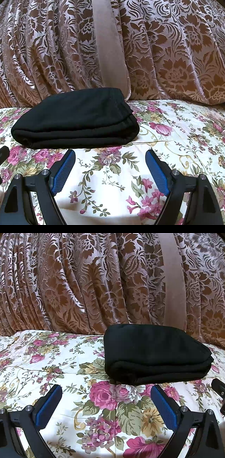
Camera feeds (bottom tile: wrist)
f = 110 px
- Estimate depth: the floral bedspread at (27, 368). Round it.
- About 22 cm
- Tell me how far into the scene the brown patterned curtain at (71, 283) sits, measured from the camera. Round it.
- About 37 cm
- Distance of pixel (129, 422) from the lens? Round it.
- About 12 cm
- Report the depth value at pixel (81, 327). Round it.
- About 48 cm
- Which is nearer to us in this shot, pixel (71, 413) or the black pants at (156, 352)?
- Pixel (71, 413)
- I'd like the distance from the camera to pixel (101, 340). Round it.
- About 39 cm
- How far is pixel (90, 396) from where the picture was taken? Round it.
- About 16 cm
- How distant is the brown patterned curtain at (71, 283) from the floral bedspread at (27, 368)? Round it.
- About 36 cm
